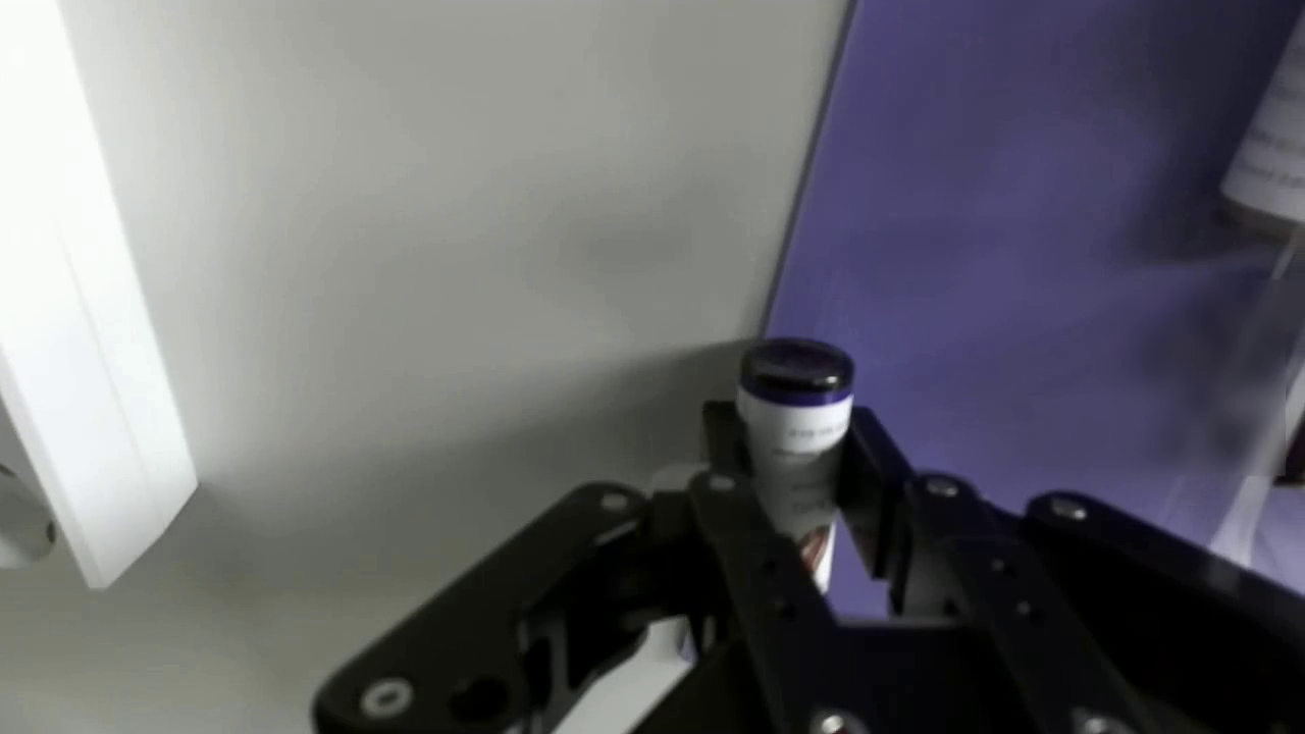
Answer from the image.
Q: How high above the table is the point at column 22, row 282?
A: 1 in.
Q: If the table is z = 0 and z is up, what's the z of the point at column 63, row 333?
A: 1 in.
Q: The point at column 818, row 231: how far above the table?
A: 0 in.
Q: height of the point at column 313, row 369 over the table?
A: 0 in.
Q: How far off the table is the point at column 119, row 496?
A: 1 in.
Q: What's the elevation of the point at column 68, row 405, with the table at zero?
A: 1 in.
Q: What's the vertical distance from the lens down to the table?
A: 6 in.
